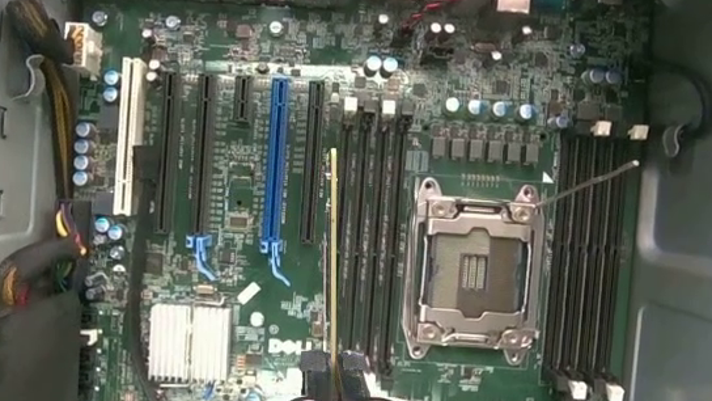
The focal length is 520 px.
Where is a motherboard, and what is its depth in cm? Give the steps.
Pixel: (398, 144)
Edge pixels: (96, 216), (635, 214)
Span in the image = √((635 − 96)² + (216 − 214)²) = 539 px
Real span ≈ 30.7 cm
Depth = focal length × real span ÷ span in the image = 520 × 30.7 ÷ 539 = 29.6 cm
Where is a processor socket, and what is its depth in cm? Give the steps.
Pixel: (474, 249)
Edge pixels: (468, 346), (477, 199)
Span in the image = √((477 − 468)² + (346 − 199)²) = 147 px
Real span ≈ 8.2 cm
Depth = focal length × real span ÷ span in the image = 520 × 8.2 ÷ 147 = 29.0 cm
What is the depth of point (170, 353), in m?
0.287
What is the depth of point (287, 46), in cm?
29.1
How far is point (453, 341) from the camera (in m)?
0.290
